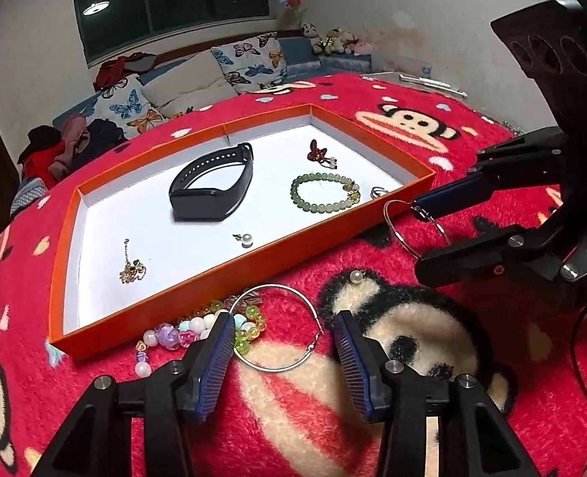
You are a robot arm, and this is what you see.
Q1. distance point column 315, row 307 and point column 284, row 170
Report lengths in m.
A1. about 0.140 m

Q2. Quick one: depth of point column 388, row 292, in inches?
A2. about 5.7 in

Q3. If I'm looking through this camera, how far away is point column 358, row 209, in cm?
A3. about 15.2 cm

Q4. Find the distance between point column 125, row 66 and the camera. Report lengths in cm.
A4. about 117.2 cm

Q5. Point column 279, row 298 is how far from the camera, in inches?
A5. about 5.7 in

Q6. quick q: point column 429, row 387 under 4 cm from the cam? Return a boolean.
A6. false

